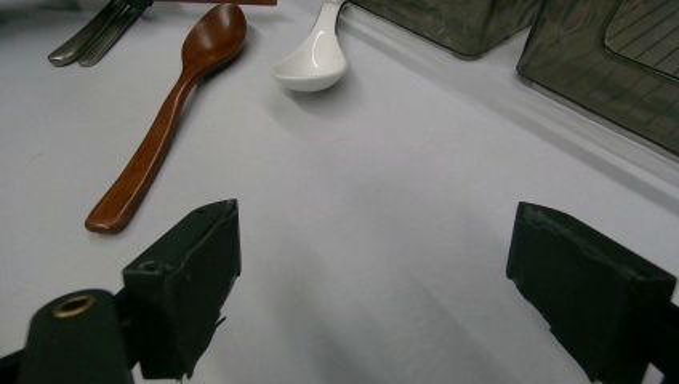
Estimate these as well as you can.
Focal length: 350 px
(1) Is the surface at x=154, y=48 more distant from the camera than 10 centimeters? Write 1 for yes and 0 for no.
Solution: 1
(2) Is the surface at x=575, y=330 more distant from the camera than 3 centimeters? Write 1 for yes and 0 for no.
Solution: 1
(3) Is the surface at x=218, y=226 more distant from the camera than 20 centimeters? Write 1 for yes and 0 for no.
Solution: 0
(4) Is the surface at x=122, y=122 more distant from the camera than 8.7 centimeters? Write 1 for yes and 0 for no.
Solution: 1
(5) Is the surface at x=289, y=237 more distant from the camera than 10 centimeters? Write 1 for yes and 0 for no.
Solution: 1
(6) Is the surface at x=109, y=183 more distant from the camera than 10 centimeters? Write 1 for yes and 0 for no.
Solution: 1
